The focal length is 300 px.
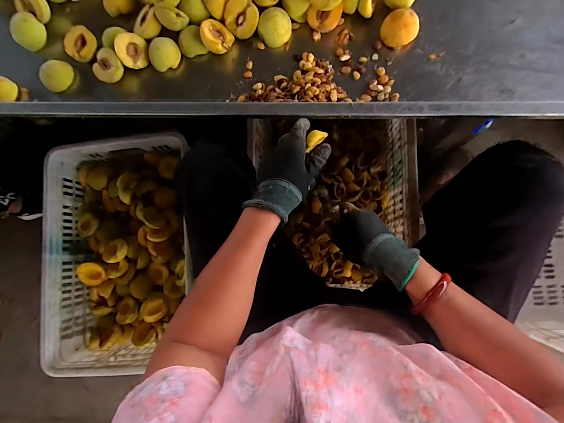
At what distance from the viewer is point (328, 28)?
0.51m

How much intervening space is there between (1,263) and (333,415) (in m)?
1.16

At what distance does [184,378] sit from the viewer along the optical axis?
26.7 cm

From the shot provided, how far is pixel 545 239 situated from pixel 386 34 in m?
0.40

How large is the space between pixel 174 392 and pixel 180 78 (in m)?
0.51

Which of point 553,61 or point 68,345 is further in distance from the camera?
point 68,345

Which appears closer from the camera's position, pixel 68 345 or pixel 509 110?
pixel 509 110

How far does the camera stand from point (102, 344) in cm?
74.6

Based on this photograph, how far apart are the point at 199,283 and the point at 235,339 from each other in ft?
0.28

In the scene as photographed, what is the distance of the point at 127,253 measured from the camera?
2.387 feet

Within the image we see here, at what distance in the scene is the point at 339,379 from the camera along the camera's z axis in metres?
0.28

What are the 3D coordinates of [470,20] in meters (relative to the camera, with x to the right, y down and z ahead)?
(0.322, -0.326, 0.515)

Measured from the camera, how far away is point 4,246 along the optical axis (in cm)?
95.3

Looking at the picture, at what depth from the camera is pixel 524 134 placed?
0.84m

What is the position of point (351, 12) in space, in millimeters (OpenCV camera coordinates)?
(118, -339, 514)

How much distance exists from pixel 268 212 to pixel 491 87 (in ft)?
1.41

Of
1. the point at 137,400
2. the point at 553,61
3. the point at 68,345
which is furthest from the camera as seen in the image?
the point at 68,345

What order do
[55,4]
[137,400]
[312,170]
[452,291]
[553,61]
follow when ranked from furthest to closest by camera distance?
[55,4], [553,61], [312,170], [452,291], [137,400]

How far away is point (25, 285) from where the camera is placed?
38.45 inches

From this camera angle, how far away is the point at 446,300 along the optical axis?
352 millimetres

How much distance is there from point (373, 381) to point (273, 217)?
20.7 cm

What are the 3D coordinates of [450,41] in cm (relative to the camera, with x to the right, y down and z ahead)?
(28.8, -29.0, 51.6)

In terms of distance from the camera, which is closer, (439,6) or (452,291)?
(452,291)
